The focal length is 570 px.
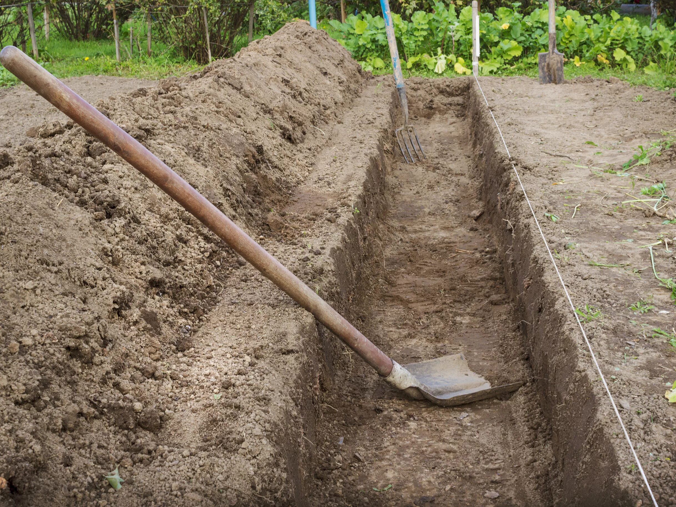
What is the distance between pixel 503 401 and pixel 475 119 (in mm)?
5148

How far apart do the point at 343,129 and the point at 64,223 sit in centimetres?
410

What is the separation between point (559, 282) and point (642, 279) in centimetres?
45

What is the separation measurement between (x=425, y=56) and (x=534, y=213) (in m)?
6.64

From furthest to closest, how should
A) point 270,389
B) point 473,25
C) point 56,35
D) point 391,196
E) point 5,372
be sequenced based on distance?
point 56,35
point 473,25
point 391,196
point 270,389
point 5,372

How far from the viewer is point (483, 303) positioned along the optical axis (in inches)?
170

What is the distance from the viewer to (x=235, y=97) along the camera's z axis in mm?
5188

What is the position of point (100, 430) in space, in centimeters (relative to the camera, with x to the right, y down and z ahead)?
(-90, 67, 216)

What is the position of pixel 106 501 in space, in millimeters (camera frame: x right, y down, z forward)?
(-770, 826, 1909)

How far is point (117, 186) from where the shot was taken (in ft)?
10.8

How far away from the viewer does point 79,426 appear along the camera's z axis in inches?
83.5

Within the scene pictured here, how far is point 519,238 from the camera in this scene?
419 cm

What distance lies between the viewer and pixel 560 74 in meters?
8.52

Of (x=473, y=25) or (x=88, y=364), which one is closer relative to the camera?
(x=88, y=364)

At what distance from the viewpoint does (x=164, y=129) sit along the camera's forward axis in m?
4.11

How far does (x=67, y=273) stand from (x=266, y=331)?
968 mm

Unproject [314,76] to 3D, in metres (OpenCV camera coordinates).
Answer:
(-0.29, -2.25, 7.32)

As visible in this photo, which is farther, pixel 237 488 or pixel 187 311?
pixel 187 311

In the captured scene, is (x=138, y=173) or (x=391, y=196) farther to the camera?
(x=391, y=196)

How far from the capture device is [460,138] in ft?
26.0

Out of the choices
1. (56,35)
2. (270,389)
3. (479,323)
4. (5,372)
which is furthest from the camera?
(56,35)

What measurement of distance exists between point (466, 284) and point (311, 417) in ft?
7.04

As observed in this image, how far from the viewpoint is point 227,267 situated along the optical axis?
11.6 ft
